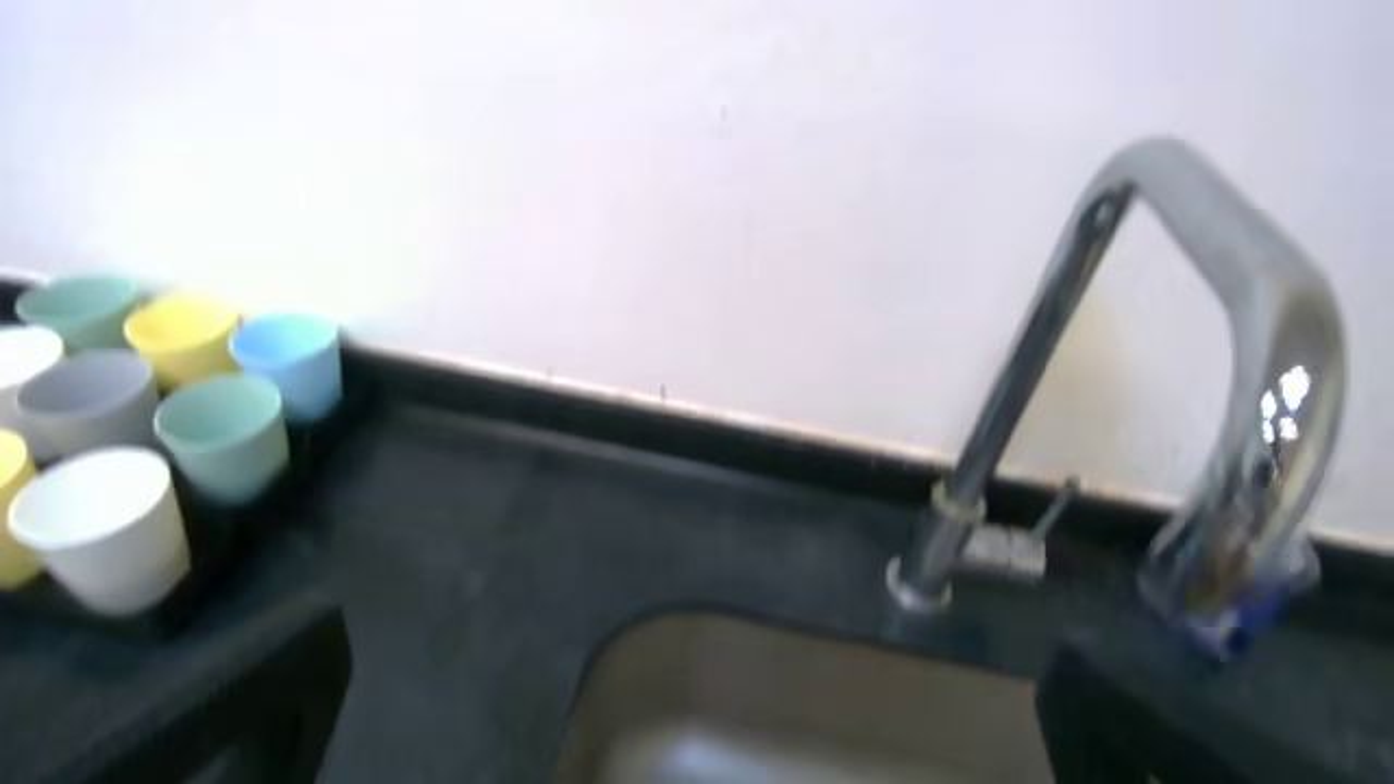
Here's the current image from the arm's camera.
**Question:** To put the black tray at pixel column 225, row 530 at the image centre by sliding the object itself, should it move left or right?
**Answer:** right

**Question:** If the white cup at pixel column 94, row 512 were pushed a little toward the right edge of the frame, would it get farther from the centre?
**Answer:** no

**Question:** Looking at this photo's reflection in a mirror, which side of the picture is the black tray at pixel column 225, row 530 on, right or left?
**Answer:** right

